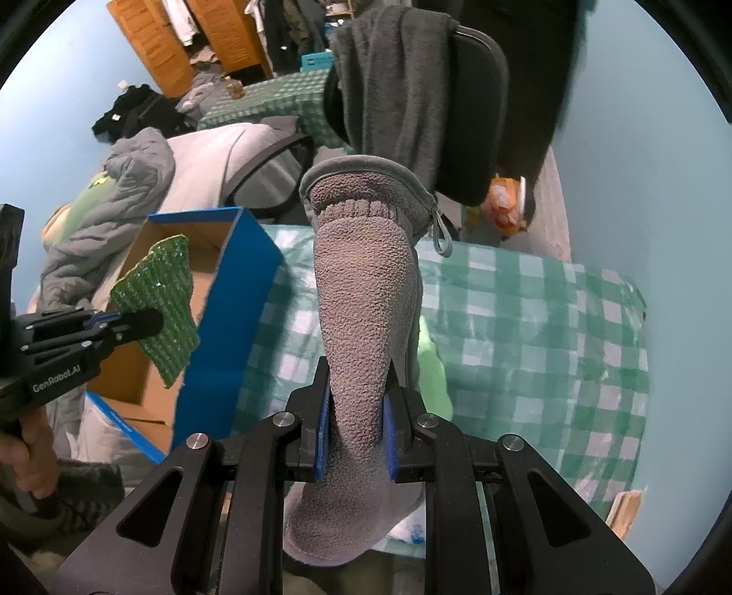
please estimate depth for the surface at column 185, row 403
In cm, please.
I'd estimate 23.3cm.
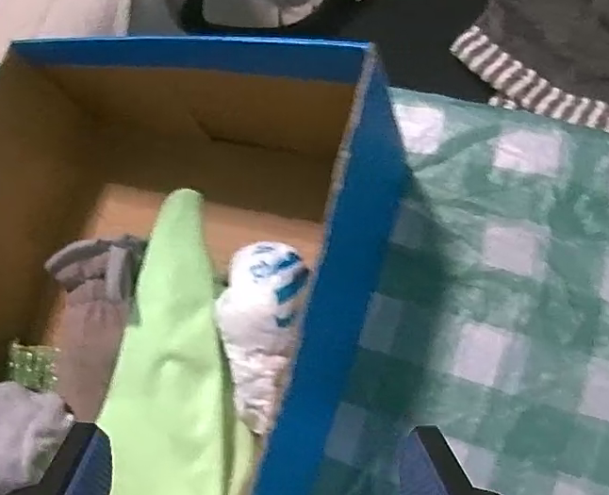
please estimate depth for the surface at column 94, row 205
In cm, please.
I'd estimate 38.4cm.
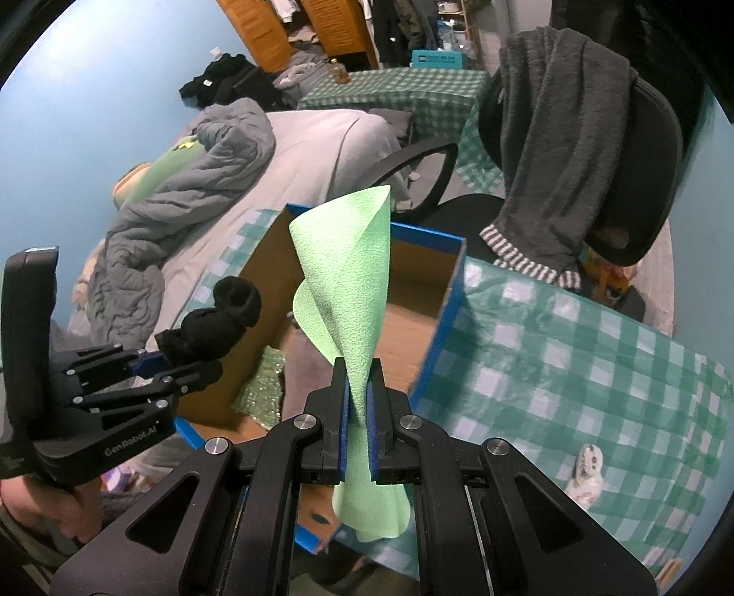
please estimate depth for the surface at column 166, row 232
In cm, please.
I'd estimate 98.4cm.
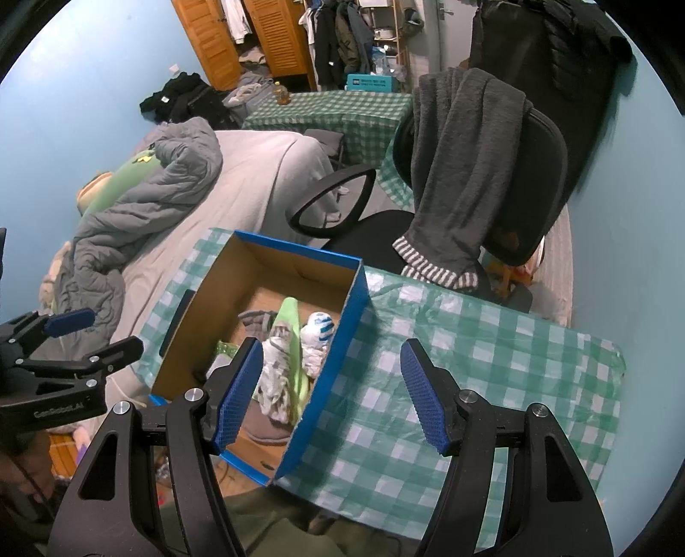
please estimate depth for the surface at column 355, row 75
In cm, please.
I'd estimate 155.4cm.
